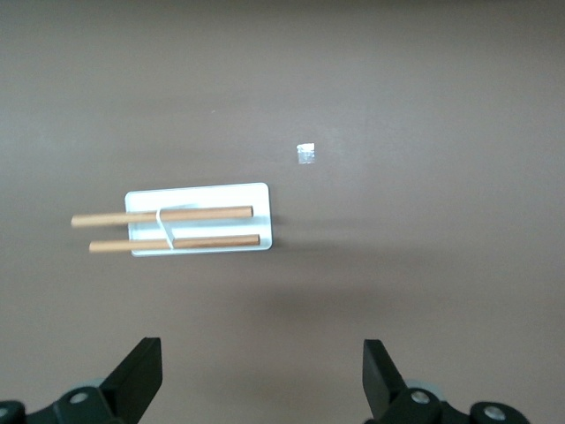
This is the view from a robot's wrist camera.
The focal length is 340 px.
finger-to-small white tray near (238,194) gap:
0.40m.
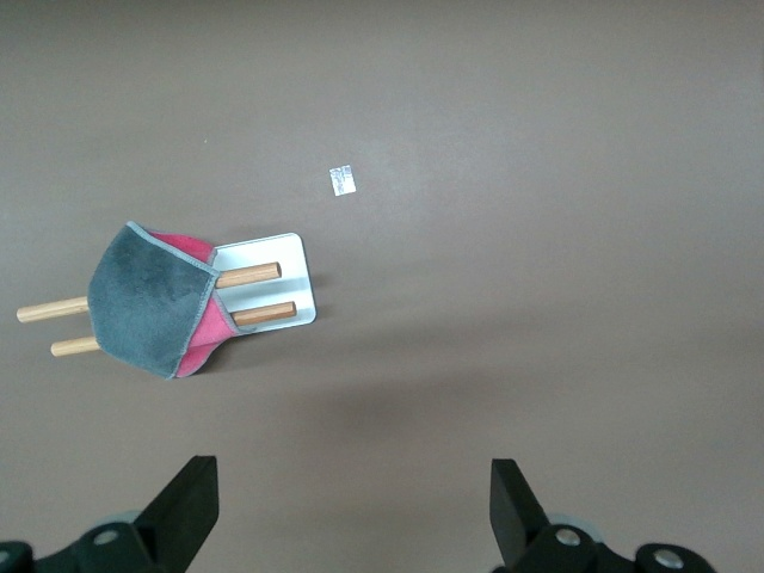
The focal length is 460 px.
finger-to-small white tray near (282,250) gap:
0.40m.
